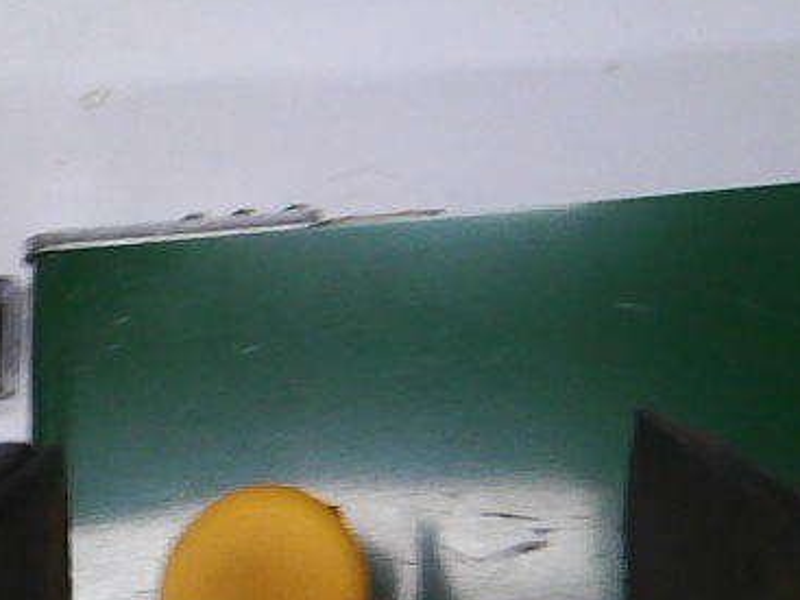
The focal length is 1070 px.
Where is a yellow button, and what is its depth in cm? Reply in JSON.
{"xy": [264, 592], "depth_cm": 19.9}
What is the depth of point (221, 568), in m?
0.201
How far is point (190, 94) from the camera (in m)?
0.367
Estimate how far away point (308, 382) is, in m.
0.273
